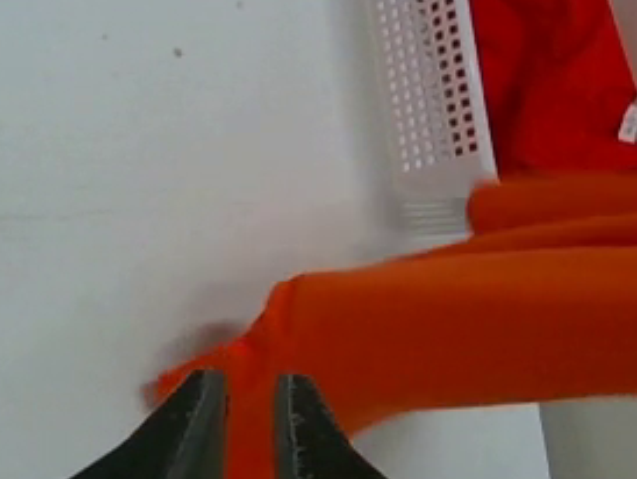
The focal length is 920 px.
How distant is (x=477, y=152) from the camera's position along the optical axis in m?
0.642

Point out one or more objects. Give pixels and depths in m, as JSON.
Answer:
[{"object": "red t-shirt", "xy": [542, 3], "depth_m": 0.771}]

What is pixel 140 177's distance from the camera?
52.1 cm

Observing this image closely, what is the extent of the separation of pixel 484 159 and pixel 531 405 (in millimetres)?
300

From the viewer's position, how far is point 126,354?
0.493m

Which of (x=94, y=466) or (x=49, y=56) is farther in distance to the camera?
(x=49, y=56)

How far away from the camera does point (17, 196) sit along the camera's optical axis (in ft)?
1.499

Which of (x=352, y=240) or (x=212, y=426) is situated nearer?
(x=212, y=426)

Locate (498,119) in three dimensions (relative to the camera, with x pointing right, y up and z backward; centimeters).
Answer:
(14.5, 9.6, -75.1)

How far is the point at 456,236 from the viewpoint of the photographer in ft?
2.556

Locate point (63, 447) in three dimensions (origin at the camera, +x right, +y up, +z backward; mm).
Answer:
(-129, -106, -453)

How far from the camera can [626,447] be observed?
83.5 centimetres

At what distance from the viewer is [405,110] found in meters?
0.701

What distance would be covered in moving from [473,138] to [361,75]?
11.2 centimetres

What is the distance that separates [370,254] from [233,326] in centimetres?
15.6

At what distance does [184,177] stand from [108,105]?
0.212 ft

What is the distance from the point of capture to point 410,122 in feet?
2.287

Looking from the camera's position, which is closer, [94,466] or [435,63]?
[94,466]
